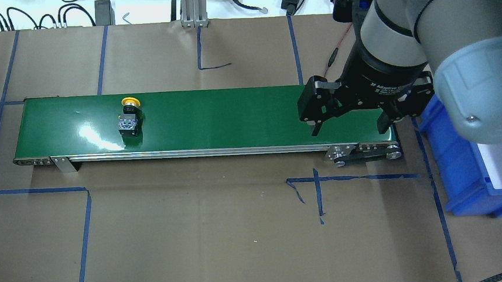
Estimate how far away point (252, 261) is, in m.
0.808
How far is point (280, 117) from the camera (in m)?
0.865
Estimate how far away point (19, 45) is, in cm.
108.8
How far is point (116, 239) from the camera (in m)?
0.843
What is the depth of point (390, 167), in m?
0.874
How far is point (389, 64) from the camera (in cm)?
40.4
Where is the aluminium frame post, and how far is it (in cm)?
(194, 15), 103.8 cm
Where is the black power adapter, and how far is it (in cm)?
(105, 13), 120.4 cm
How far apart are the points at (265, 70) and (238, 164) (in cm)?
26.6
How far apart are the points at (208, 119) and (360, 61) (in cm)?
47.3
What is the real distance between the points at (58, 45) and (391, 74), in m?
0.911
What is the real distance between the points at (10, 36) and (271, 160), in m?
0.773
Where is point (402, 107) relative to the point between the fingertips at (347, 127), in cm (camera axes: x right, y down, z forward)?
5.1, -1.8, -5.0
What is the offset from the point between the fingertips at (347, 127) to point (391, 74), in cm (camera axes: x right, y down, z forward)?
-1.5, -3.0, -15.8
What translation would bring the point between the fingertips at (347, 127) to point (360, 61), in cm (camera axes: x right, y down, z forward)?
-4.4, -4.6, -15.0
